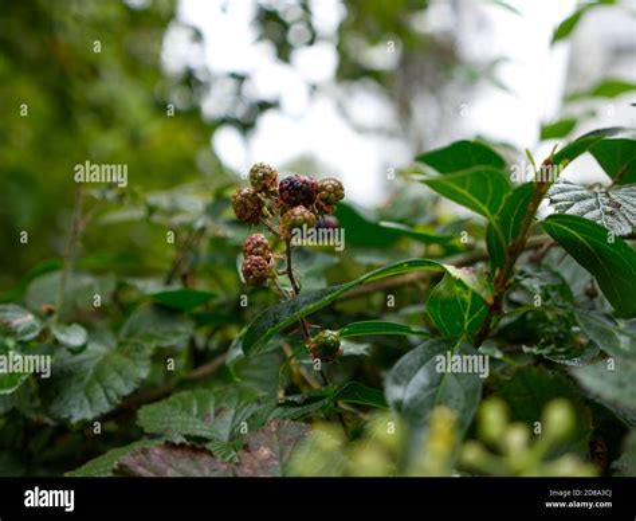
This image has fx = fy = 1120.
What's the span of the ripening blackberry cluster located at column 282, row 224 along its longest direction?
6.9cm
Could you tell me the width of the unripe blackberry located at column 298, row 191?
1.4cm
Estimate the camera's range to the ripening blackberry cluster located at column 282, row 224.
39.5cm
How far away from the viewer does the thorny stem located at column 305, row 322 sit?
40.8cm
